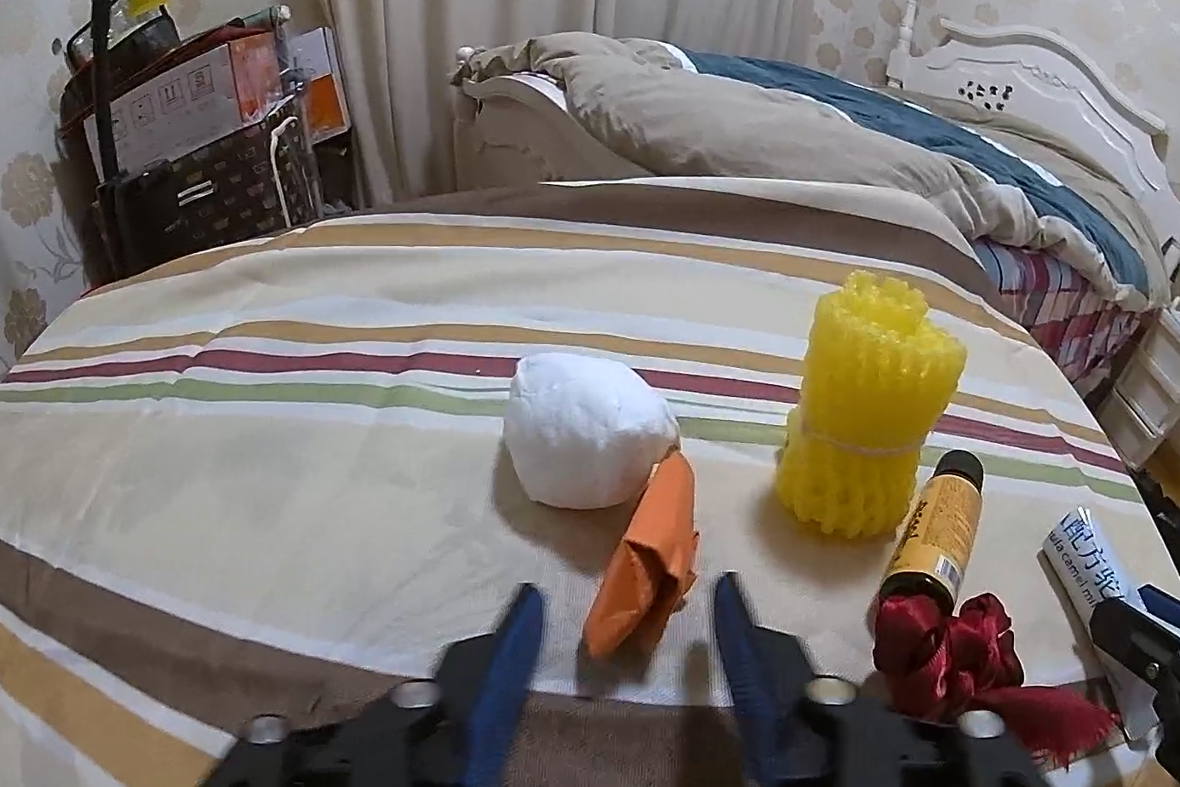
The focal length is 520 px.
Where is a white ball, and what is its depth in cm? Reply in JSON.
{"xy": [587, 428], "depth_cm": 13.0}
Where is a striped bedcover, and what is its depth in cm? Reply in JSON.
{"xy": [237, 494], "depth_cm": 14.5}
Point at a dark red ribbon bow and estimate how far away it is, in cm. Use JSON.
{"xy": [942, 667], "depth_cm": 10.3}
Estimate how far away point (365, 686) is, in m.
0.113
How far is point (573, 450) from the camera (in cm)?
13.3
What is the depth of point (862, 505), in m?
0.145
